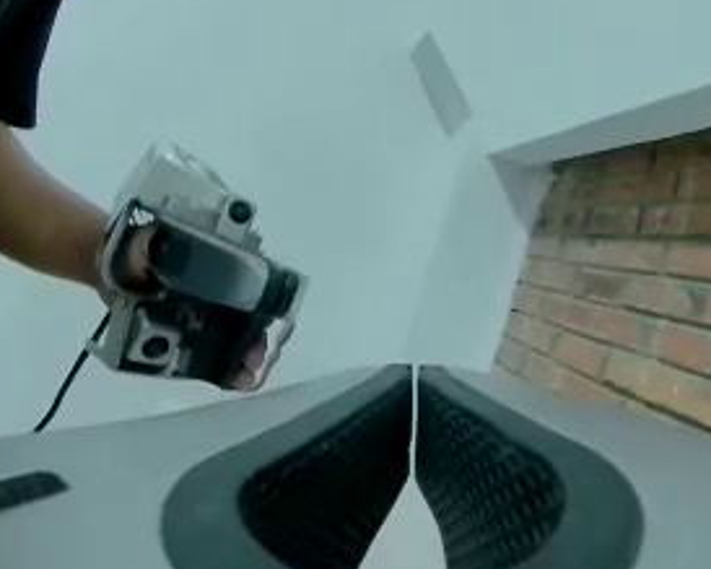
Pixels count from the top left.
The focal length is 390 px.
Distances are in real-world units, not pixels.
The segment joining point (535, 35) and point (97, 14) has a length of 1007 mm.
Relative to the camera, point (216, 58) sits at a depth of 757 mm.
Point (535, 35) is at a depth of 650 mm.
Point (97, 14) has a depth from the camera of 711 mm.
From the look of it, point (445, 206) is 764 mm from the camera.
As the crow flies, point (216, 58) to point (445, 206) is 593 mm.
The actual distance between point (525, 214) and point (419, 349) is close to 361 mm.
